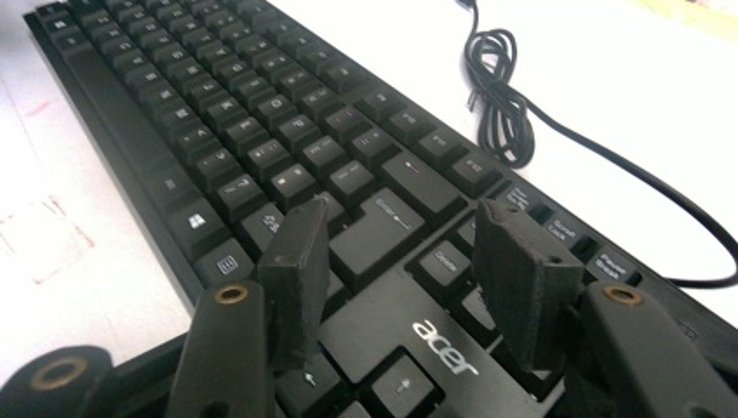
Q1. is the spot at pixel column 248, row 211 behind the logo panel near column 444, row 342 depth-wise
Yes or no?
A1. yes

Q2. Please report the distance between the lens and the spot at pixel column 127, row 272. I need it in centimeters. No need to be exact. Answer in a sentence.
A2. The distance from the camera to the spot at pixel column 127, row 272 is 15 centimeters.

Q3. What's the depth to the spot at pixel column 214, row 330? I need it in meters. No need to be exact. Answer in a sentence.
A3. The depth of the spot at pixel column 214, row 330 is 0.06 meters.

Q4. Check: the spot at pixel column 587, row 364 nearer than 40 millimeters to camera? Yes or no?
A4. no

